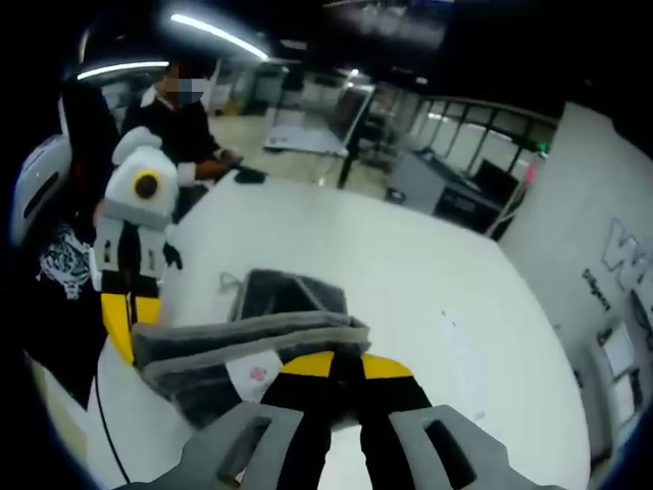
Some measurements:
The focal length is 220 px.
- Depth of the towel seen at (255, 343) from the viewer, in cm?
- 10.5 cm
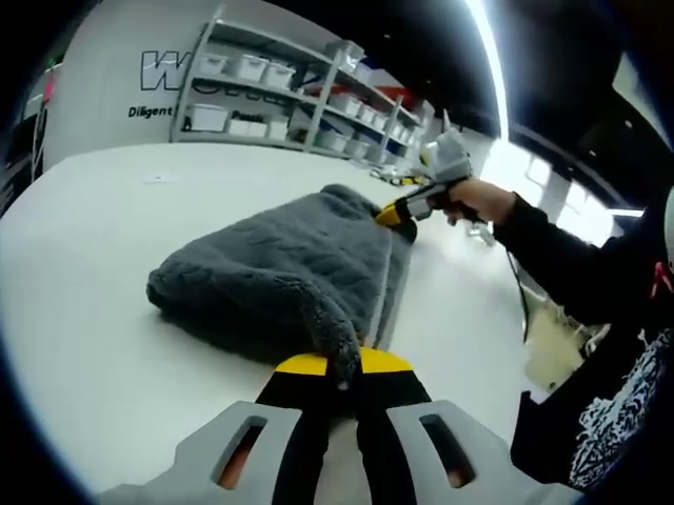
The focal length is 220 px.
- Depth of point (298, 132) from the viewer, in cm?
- 285.6 cm
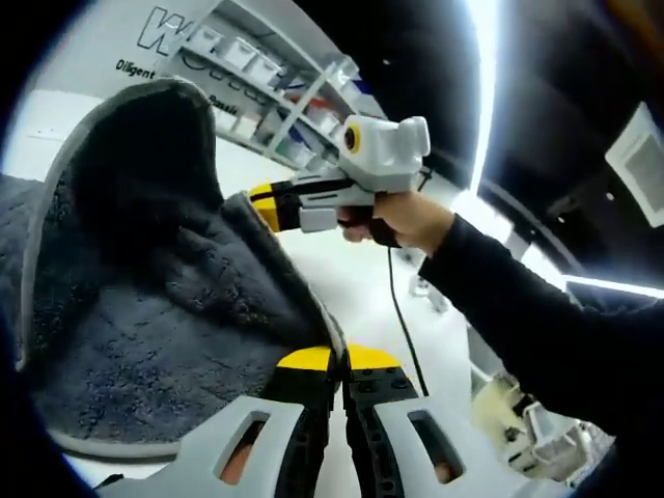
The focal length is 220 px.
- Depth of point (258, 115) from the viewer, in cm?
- 218.5 cm
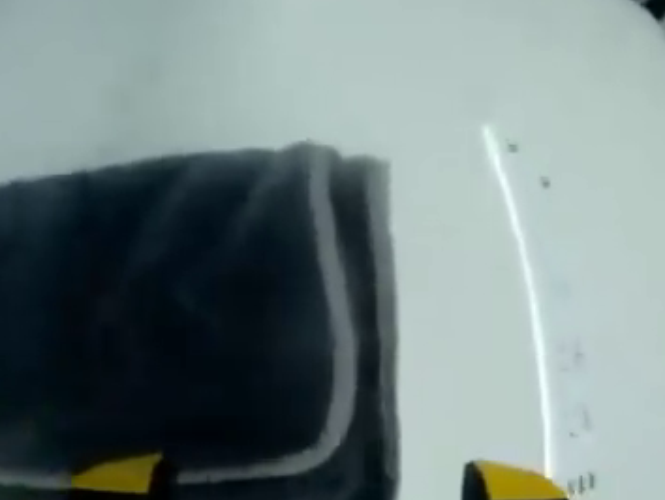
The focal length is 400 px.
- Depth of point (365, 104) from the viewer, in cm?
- 24.2 cm
